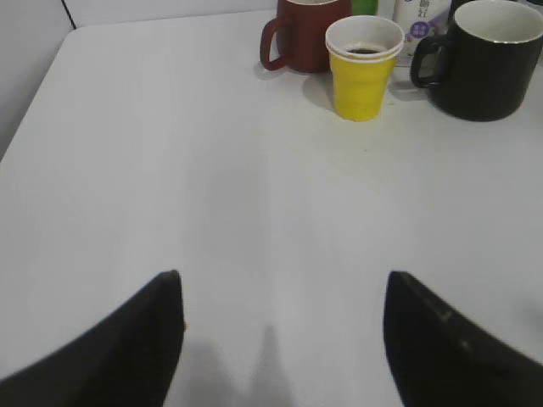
viewer distance to point (385, 164): 0.388 m.
depth excess of point (204, 249) over point (243, 384): 0.072 m.
camera depth of point (466, 287): 0.300 m.
point (377, 343) depth from viewpoint: 0.278 m.
